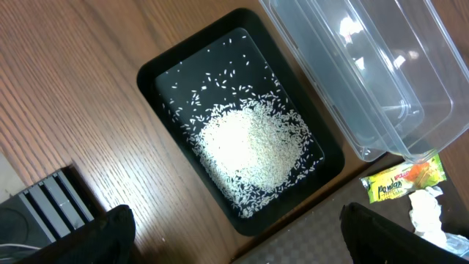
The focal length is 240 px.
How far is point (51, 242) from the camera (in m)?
0.304
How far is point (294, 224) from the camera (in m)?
0.365
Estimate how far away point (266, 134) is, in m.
0.359
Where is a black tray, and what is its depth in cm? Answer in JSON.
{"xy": [160, 74], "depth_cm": 33.6}
